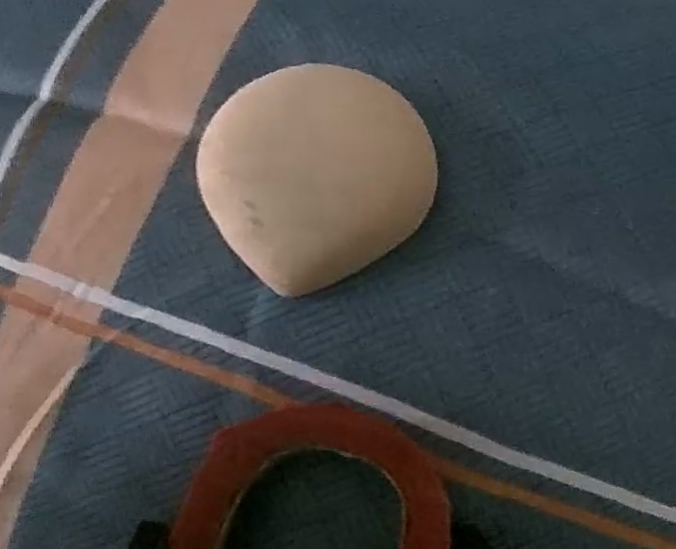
**Question:** If you measured from the camera, would point (434, 443) or point (326, 18) be closer?
**Answer:** point (434, 443)

**Question:** What's the depth to point (31, 314)?
**Answer:** 13.2cm

**Question:** Give me the depth of point (61, 315).
**Answer:** 13.1cm

